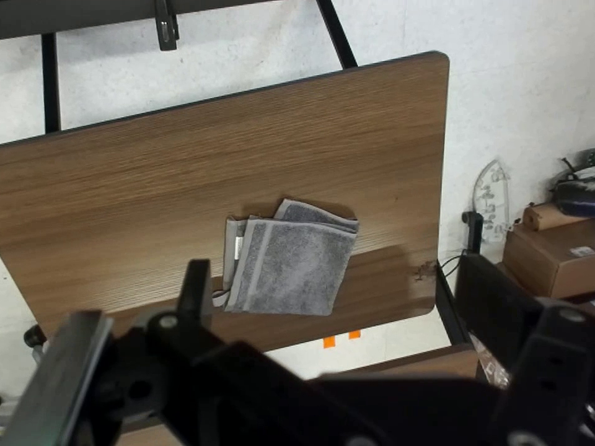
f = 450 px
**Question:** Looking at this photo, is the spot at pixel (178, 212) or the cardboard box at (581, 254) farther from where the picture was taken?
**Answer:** the cardboard box at (581, 254)

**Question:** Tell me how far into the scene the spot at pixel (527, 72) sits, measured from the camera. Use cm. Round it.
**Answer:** around 134 cm

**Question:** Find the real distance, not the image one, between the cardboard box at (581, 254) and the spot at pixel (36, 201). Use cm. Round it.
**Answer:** around 149 cm

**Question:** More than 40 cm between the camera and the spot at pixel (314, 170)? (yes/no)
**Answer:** yes

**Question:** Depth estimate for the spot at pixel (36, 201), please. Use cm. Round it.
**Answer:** around 57 cm

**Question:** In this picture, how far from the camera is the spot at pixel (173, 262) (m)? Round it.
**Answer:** around 0.66 m

